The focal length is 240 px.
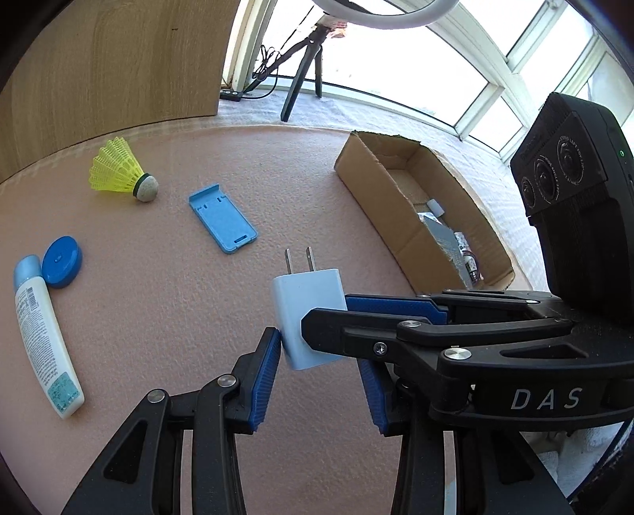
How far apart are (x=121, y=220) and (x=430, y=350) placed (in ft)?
0.866

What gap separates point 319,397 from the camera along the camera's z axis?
17.2 cm

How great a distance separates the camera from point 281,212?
24.8 centimetres

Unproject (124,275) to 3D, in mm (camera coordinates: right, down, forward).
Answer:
(-165, 4, 159)

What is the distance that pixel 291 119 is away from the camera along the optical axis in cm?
36.3

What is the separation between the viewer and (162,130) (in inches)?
10.03

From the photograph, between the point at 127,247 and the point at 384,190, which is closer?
the point at 127,247

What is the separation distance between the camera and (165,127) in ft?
0.852

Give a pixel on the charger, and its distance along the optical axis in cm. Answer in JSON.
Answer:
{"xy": [306, 294], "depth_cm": 11.7}

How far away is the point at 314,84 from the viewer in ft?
1.496

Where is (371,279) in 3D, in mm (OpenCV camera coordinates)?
(55, 9, 246)

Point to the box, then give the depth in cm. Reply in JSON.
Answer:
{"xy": [400, 210], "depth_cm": 23.9}

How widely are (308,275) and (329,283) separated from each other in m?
0.011

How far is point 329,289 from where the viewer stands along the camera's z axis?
0.399 feet

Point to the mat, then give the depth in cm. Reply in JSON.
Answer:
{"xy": [159, 317], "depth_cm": 15.7}

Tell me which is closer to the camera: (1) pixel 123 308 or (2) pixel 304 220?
(1) pixel 123 308

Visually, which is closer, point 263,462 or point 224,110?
point 263,462

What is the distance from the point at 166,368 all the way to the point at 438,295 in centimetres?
18.7

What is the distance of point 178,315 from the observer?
0.539 feet

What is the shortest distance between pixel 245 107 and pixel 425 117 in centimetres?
66.7
